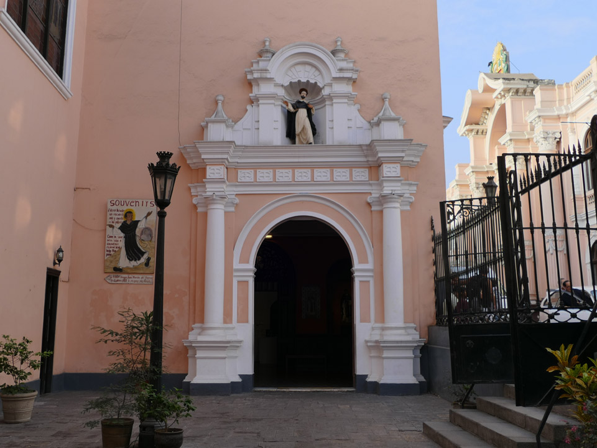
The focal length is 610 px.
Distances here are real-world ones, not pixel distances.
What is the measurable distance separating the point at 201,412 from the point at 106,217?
4562 millimetres

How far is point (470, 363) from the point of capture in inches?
255

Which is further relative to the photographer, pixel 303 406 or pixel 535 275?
pixel 303 406

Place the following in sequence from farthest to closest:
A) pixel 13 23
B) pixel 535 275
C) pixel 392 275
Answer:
pixel 392 275, pixel 13 23, pixel 535 275

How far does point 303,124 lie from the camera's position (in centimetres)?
1174

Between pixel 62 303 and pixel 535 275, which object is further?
pixel 62 303

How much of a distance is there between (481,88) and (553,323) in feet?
74.7

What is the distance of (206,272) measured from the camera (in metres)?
10.9

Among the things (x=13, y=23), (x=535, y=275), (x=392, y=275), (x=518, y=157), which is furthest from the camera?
(x=518, y=157)

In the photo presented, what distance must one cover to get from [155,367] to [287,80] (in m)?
7.37

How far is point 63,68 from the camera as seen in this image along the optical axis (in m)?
11.1

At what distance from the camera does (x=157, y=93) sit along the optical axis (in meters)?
11.9

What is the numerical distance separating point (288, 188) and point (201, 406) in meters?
4.27

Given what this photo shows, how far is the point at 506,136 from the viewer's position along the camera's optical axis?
22.6 meters

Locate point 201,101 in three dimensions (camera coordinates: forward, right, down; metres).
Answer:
(11.86, -1.88, -2.39)

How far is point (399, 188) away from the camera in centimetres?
1112

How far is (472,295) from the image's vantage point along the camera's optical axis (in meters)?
8.43

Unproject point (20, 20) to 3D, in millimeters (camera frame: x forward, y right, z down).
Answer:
(9406, -4277, -3128)

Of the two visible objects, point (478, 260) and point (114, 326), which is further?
point (114, 326)

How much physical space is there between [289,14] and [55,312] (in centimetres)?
722

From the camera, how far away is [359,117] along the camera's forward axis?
11.8 m

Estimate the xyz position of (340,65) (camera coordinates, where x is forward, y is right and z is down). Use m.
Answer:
(11.86, 0.82, -3.10)

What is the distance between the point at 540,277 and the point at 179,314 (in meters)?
10.7
